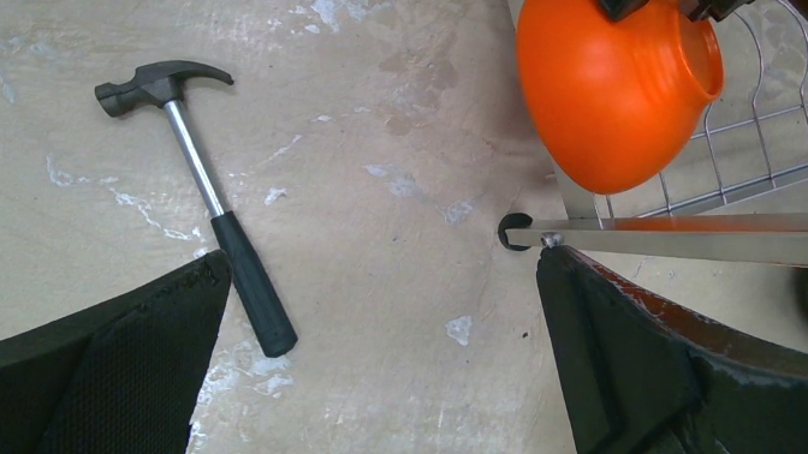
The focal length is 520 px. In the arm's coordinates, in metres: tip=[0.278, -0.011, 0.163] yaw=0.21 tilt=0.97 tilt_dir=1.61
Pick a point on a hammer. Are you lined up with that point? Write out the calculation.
Hammer: pixel (152, 88)
Where the gripper would land if it went straight down: (343, 246)
Gap right in the picture ≈ -0.100 m
Gap up in the picture ≈ 0.081 m
Picture right, in the arm's axes = (cos(yaw), sin(yaw)) = (cos(0.21), sin(0.21)) = (0.978, 0.208)
Picture up, in the arm's axes = (-sin(yaw), cos(yaw)) = (-0.208, 0.978)
Move = gap right × picture right + gap up × picture up = -0.100 × (0.978, 0.208) + 0.081 × (-0.208, 0.978) = (-0.115, 0.058) m
Goal = tip + move = (0.278, -0.011) + (-0.115, 0.058) = (0.163, 0.047) m
Length of the move = √((-0.115)² + 0.058²) = 0.129 m
Lined up (within 0.02 m)? 0.129 ≥ 0.02, so no
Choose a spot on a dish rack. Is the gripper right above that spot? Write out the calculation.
Dish rack: pixel (796, 123)
Where the gripper would land if it went straight down: (343, 246)
Gap right in the picture ≈ 0.332 m
Gap up in the picture ≈ 0.089 m
Picture right, in the arm's axes = (cos(yaw), sin(yaw)) = (cos(0.21), sin(0.21)) = (0.978, 0.208)
Picture up, in the arm's axes = (-sin(yaw), cos(yaw)) = (-0.208, 0.978)
Move = gap right × picture right + gap up × picture up = 0.332 × (0.978, 0.208) + 0.089 × (-0.208, 0.978) = (0.306, 0.156) m
Goal = tip + move = (0.278, -0.011) + (0.306, 0.156) = (0.584, 0.145) m
Length of the move = √(0.306² + 0.156²) = 0.343 m
Lined up (within 0.02 m)? 0.343 ≥ 0.02, so no
